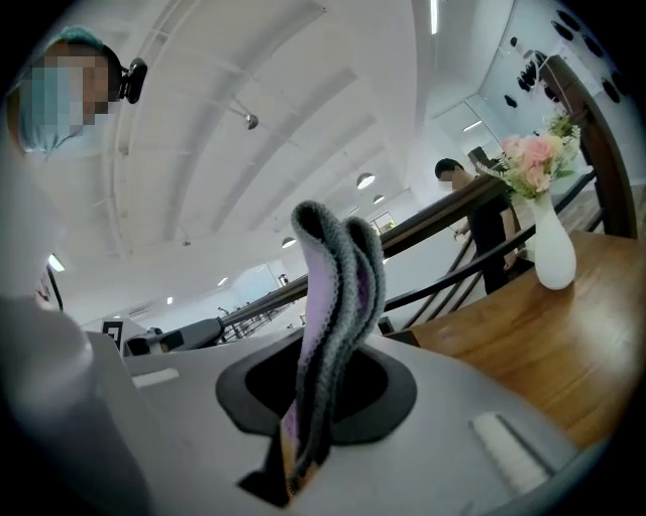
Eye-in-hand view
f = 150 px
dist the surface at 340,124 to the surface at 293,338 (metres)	4.80
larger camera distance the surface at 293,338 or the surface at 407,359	surface at 293,338
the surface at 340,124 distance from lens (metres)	3.27
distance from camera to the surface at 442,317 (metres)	0.38
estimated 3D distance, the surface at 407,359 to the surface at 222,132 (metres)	4.01
